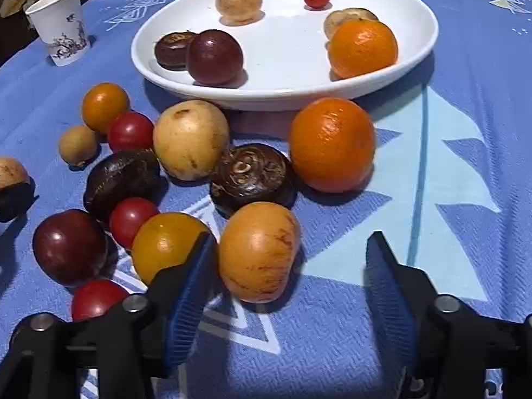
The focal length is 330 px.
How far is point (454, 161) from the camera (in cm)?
18.0
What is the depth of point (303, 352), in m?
0.12
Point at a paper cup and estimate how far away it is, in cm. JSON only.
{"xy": [57, 15], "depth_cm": 28.1}
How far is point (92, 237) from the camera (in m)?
0.13
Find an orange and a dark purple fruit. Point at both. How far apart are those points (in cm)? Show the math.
Orange: at (331, 138), depth: about 14.8 cm
Dark purple fruit: at (214, 59), depth: about 20.9 cm
Gap in the image plane: about 8.8 cm
Depth gap = 20.9 - 14.8 = 6.1 cm
Distance = sqrt(gap in the image plane^2 + depth gap^2) = sqrt(8.8^2 + 6.1^2) = 10.7 cm
